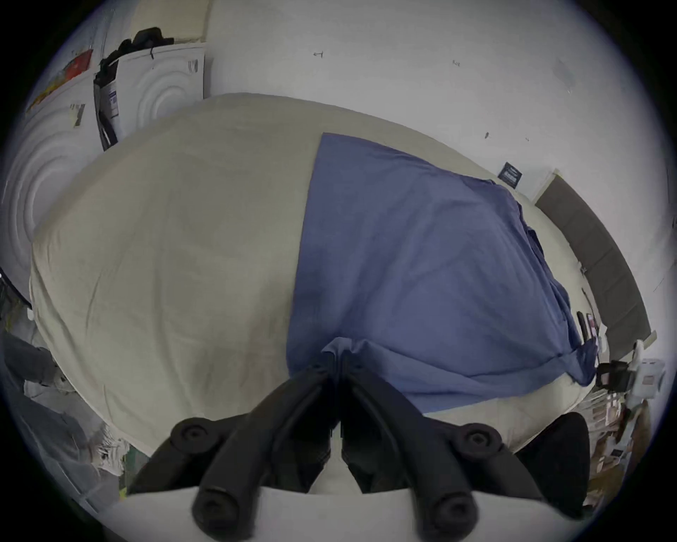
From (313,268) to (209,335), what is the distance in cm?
10.1

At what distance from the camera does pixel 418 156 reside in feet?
1.448

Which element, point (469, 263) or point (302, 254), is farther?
point (469, 263)

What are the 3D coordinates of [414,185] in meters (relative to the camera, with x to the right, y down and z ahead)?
(0.125, -0.144, 0.298)

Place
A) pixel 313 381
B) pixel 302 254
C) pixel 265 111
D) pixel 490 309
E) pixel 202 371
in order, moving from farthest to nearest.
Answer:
pixel 265 111 → pixel 490 309 → pixel 302 254 → pixel 202 371 → pixel 313 381

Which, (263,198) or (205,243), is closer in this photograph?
(205,243)

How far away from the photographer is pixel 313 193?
232 mm

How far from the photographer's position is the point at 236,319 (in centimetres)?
13.1

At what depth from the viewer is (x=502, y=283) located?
0.740 ft

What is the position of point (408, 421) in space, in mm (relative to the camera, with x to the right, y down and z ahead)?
(24, 50, 53)

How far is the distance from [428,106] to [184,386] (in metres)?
1.235

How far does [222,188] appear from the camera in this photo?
20.3 centimetres

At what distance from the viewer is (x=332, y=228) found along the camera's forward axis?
20.4 cm

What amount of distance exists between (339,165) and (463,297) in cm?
26.0

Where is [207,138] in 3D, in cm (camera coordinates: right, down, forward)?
(-26.2, -26.6, 28.2)

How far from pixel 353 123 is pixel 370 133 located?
0.104 m

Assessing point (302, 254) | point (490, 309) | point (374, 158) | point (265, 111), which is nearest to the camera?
point (302, 254)

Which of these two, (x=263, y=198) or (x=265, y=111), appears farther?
(x=265, y=111)

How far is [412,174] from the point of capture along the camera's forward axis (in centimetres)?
32.0

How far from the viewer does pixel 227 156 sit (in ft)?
0.814

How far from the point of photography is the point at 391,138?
1.628ft

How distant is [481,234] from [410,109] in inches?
35.69

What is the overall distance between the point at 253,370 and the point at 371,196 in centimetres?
24.0
